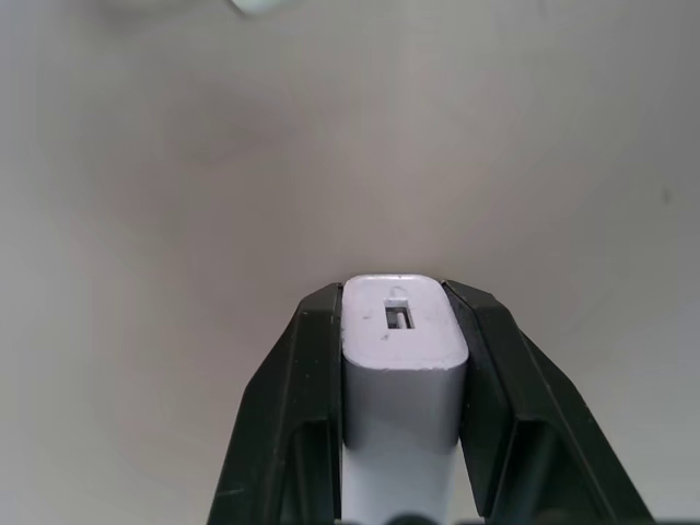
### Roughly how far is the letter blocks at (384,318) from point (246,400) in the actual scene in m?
Letter blocks not visible

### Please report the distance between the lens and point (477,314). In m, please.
0.079

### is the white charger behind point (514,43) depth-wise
No

